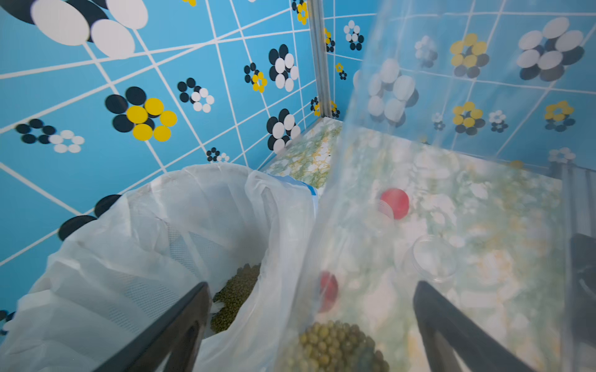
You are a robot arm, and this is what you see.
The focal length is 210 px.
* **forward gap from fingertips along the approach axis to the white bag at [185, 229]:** 7.8in.
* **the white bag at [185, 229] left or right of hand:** Left.
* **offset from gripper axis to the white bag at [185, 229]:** 7.8in left and 5.4in down.
